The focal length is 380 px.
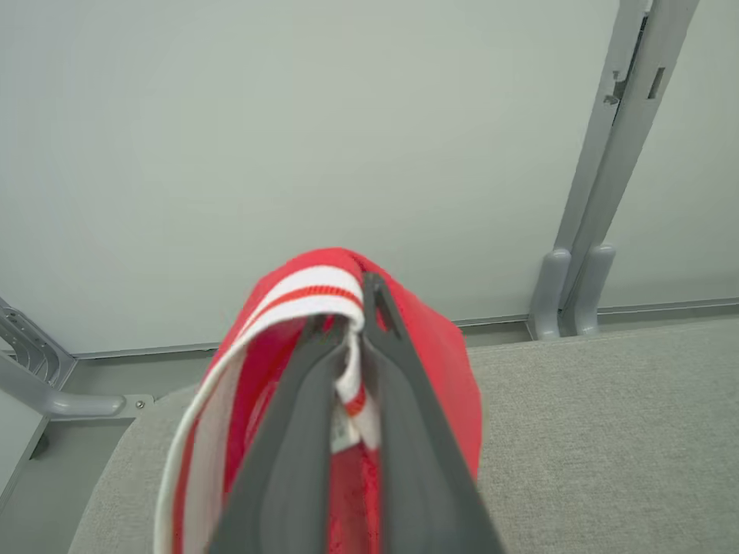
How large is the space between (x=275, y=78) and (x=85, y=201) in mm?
323

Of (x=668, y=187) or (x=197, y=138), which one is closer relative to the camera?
(x=197, y=138)

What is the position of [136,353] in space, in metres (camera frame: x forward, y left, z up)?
(0.738, 0.481, -0.159)

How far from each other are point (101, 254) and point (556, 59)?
66.1 centimetres

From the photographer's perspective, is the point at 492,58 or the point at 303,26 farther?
the point at 492,58

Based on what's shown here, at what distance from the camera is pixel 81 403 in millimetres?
674

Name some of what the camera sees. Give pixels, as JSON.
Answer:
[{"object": "garment", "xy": [434, 347]}]

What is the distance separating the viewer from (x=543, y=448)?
0.940 ft

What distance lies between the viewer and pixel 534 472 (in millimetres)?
274

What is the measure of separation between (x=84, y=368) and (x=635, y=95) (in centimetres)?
105.2

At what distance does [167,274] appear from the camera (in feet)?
1.910

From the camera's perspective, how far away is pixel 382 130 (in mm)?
437

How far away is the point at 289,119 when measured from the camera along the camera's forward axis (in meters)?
0.420

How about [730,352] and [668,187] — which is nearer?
[730,352]

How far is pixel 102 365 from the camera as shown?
0.760 m

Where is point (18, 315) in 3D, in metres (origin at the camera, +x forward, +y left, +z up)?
(0.632, 0.650, -0.072)

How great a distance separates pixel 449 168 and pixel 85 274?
59.0 cm

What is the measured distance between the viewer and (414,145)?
0.452 m
